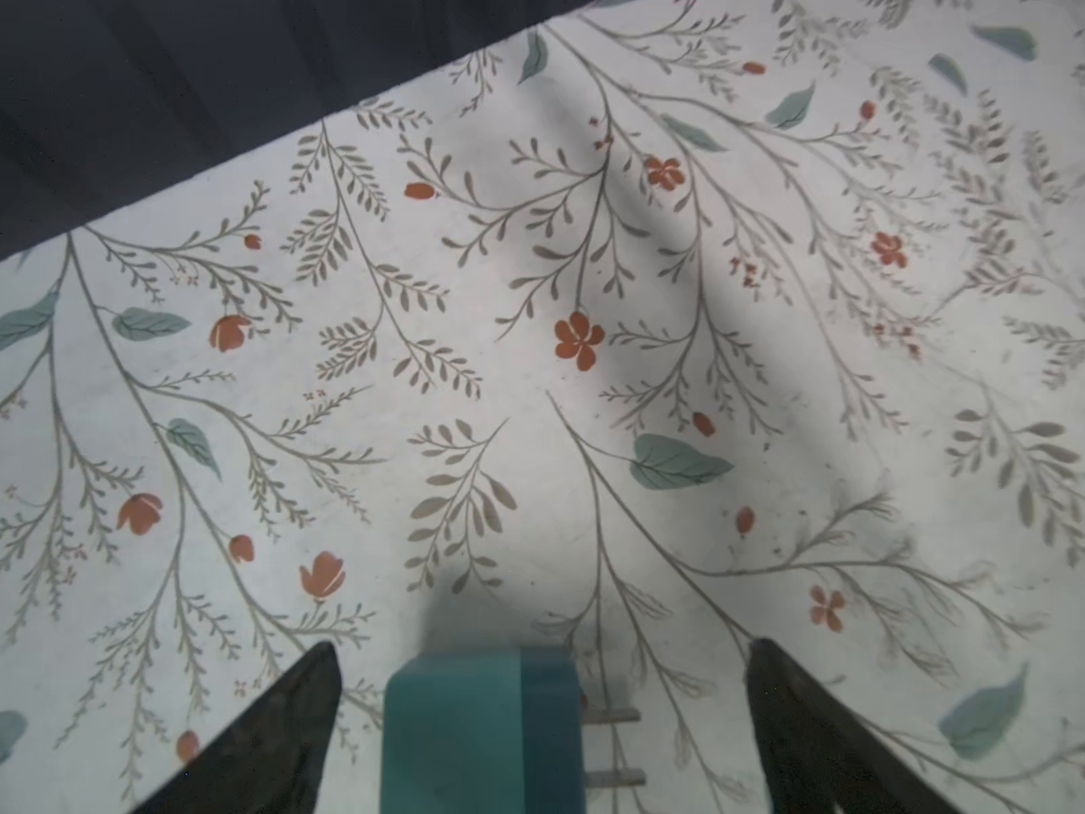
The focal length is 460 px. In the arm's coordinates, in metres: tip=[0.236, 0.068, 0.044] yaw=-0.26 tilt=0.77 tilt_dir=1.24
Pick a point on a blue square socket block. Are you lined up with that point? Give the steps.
Blue square socket block: at (481, 713)
Going straight down, the gripper lands at: (534, 655)
Offset right in the picture ≈ -0.012 m
Offset up in the picture ≈ -0.012 m
Picture right, in the arm's axes = (cos(yaw), sin(yaw)) = (cos(-0.26), sin(-0.26)) = (0.966, -0.257)
Picture up, in the arm's axes = (-sin(yaw), cos(yaw)) = (0.257, 0.966)
Move = offset right × picture right + offset up × picture up = -0.012 × (0.966, -0.257) + (-0.012) × (0.257, 0.966) = (-0.015, -0.009) m
New position = tip + move = (0.236, 0.068) + (-0.015, -0.009) = (0.221, 0.059) m
Distance to move = √((-0.015)² + (-0.009)²) = 0.017 m
Lined up (within 0.02 m)? 0.017 < 0.02, so yes
